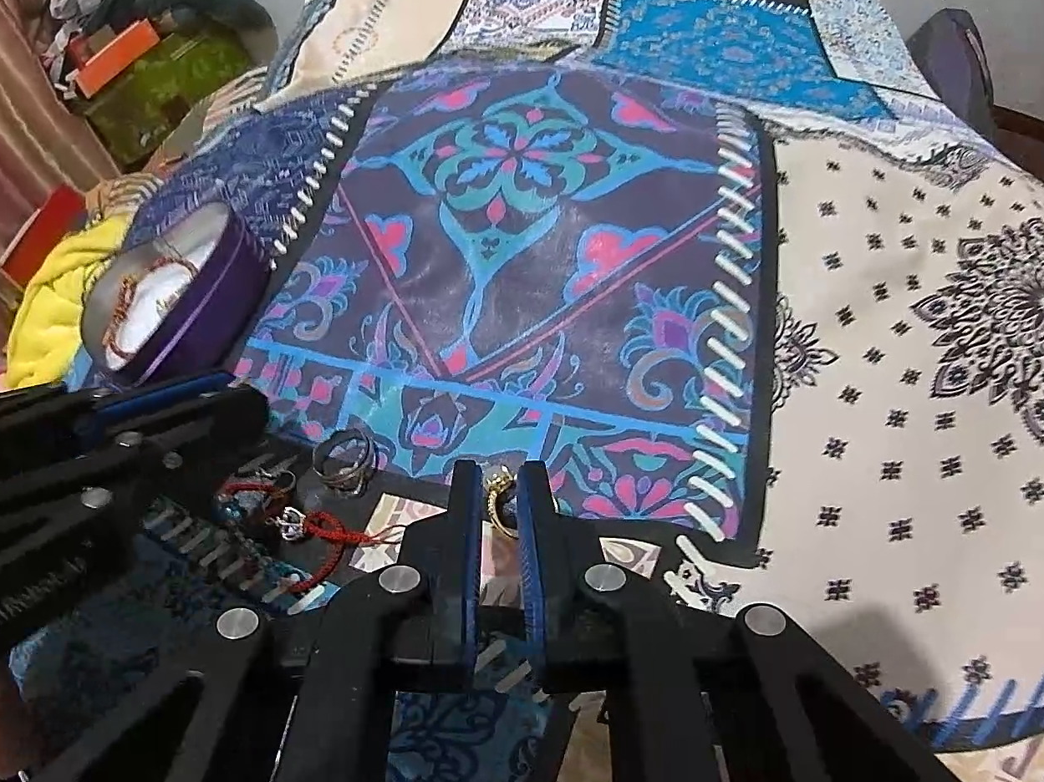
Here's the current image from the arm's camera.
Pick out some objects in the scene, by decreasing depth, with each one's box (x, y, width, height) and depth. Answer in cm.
1. orange box: [74, 19, 86, 80], 103.5 cm
2. purple heart-shaped box: [81, 201, 191, 186], 19.3 cm
3. red string bracelet: [219, 480, 187, 115], 15.2 cm

